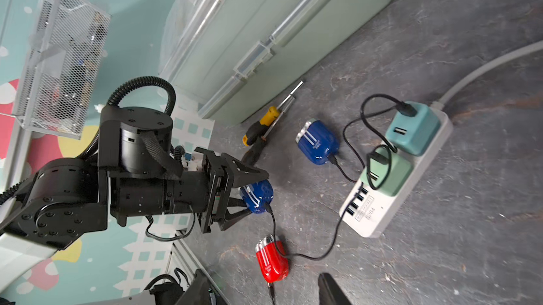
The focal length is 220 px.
the plug at pixel (413, 130) width, estimated - 2 inches
